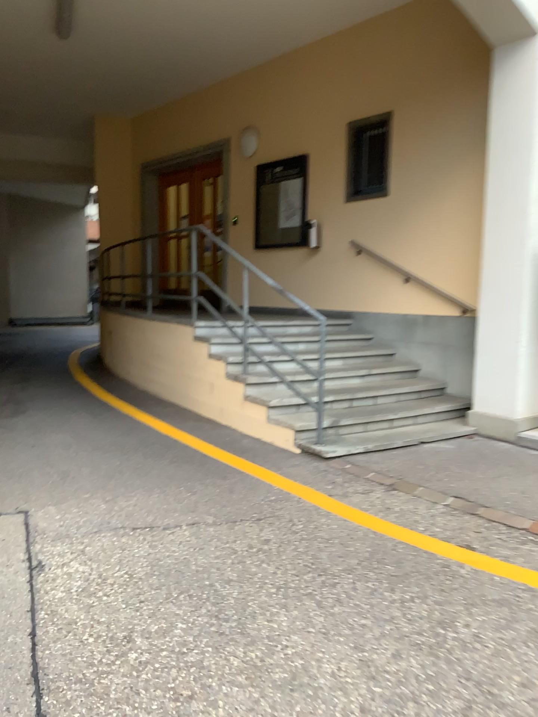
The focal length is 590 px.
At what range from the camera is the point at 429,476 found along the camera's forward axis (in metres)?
4.08

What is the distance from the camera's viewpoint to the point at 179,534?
10.1ft

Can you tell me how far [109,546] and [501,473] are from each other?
8.87ft

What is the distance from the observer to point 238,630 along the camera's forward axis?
2.31 metres

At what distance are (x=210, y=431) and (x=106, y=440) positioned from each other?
83 cm

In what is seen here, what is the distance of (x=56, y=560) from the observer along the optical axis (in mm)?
2752

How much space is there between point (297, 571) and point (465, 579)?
2.54 ft

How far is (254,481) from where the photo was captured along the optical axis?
389cm

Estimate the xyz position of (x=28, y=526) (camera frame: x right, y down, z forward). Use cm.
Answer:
(-123, 90, 305)

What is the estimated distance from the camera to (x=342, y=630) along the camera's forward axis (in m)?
2.34

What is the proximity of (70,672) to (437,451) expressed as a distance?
3.25m

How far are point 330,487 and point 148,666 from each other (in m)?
1.96

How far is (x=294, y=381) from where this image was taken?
15.8 ft

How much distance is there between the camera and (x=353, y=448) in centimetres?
451

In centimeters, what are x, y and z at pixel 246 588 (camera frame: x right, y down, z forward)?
(-9, 105, 261)

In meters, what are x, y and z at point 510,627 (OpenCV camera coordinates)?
(0.97, 1.11, 2.39)

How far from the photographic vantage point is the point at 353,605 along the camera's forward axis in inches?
99.0
